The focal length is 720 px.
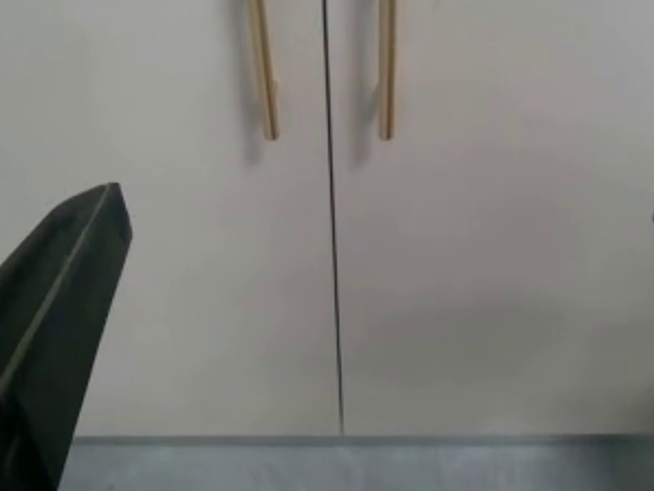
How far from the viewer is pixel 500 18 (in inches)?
17.27

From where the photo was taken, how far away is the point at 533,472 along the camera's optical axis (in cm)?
84.3

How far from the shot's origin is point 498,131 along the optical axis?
19.63 inches

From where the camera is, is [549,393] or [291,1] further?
[549,393]

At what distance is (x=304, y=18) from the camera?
1.483 feet

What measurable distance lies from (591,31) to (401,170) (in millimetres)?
161

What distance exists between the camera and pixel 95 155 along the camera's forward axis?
1.764 feet

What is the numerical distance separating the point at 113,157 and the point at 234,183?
0.301 feet

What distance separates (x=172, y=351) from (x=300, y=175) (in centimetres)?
24.9

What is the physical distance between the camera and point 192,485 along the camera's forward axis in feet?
2.768

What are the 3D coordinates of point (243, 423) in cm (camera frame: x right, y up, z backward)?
(-9.1, -19.4, -78.4)

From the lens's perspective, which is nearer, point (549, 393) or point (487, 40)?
point (487, 40)

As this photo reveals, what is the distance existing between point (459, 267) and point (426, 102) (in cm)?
16.4

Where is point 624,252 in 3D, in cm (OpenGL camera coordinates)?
(24.1, -0.5, -57.6)

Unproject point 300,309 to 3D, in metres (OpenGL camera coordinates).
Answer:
(-0.024, -0.057, -0.644)

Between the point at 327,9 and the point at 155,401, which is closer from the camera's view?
the point at 327,9

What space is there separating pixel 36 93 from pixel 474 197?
324 mm

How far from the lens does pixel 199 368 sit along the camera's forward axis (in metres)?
0.707

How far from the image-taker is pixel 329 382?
2.381 ft

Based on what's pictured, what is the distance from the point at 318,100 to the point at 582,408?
1.506 feet

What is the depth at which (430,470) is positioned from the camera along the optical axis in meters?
0.846
